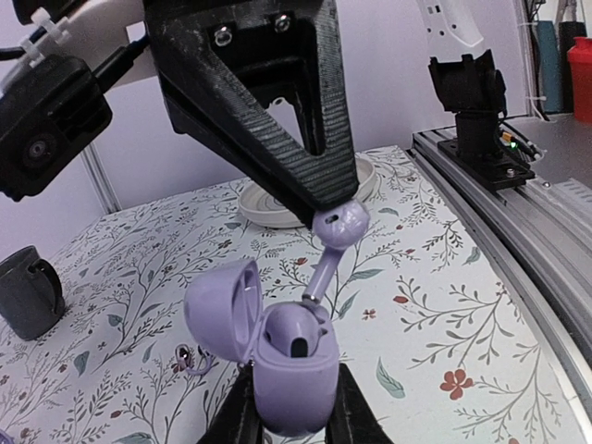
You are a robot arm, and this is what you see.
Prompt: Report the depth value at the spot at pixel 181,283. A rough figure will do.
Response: Its depth is about 31 cm.

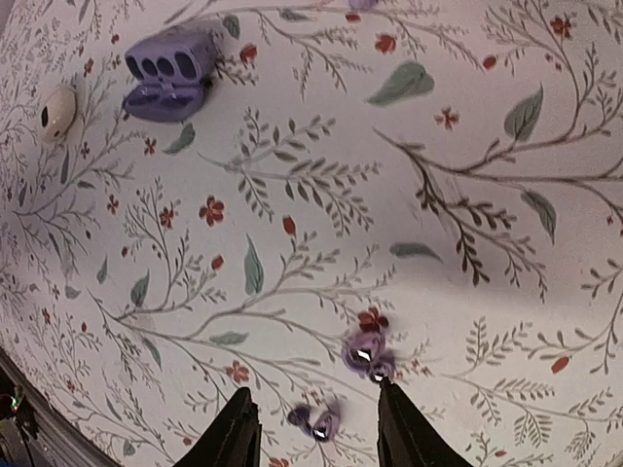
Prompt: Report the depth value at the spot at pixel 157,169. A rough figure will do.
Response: Its depth is about 19 cm.

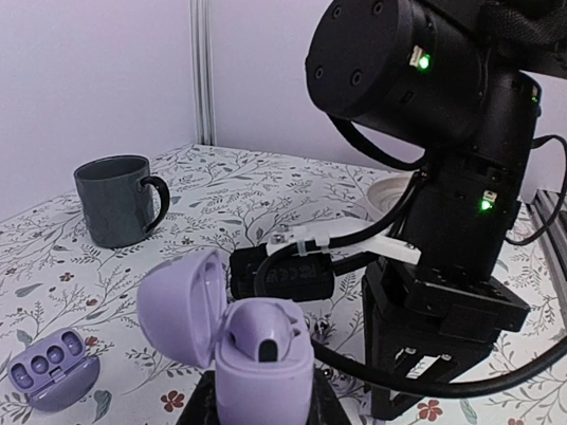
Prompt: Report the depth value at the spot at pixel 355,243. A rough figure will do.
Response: Its depth is about 16 cm.

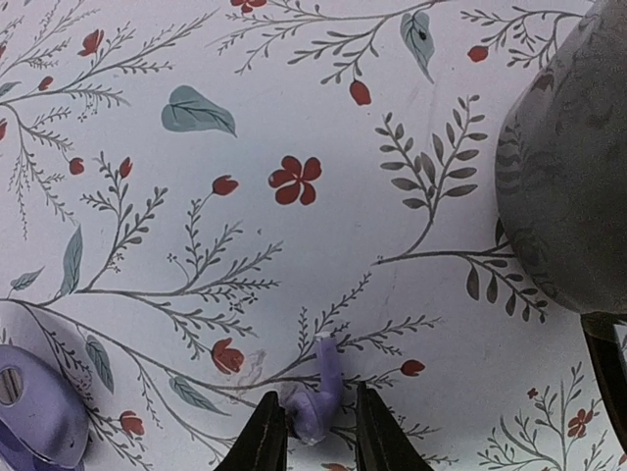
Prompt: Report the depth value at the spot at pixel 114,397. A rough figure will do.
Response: Its depth is about 10 cm.

